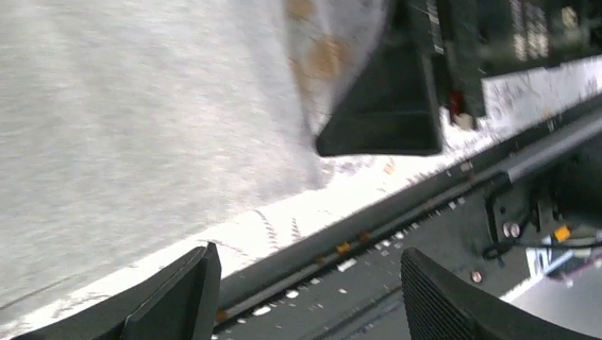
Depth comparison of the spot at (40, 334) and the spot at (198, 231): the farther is the spot at (198, 231).
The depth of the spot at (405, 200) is 36.9 centimeters.
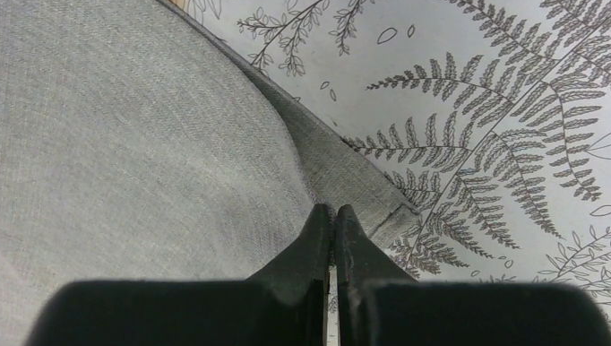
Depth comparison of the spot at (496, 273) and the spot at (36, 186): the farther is the spot at (36, 186).
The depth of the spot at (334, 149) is 17.6 centimeters.
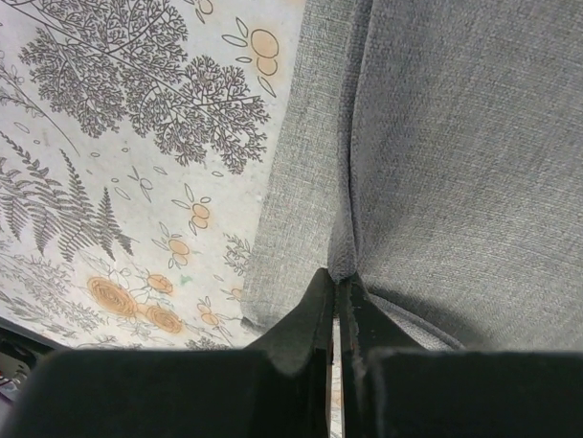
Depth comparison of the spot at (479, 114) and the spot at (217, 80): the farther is the spot at (217, 80).
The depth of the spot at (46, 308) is 36.0 centimeters.
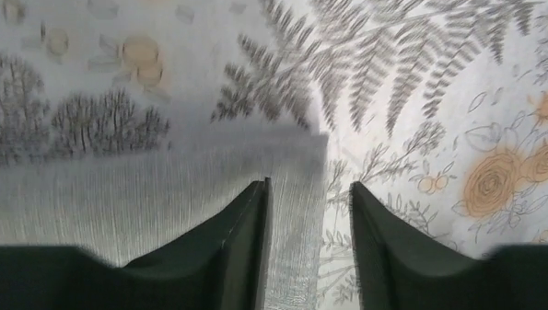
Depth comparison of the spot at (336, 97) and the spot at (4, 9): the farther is the spot at (336, 97).
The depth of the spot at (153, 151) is 15.6 centimeters.
